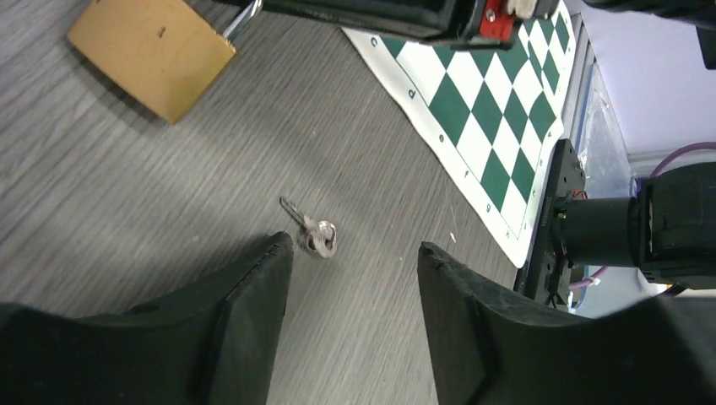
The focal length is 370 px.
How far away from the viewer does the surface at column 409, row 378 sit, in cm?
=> 20.4 centimeters
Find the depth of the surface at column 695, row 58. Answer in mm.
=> 466 millimeters
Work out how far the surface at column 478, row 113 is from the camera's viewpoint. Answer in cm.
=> 27.2 centimeters
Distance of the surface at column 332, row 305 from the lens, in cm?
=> 16.9 centimeters
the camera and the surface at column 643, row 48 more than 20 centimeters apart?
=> yes
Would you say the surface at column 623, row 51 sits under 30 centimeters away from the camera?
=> no
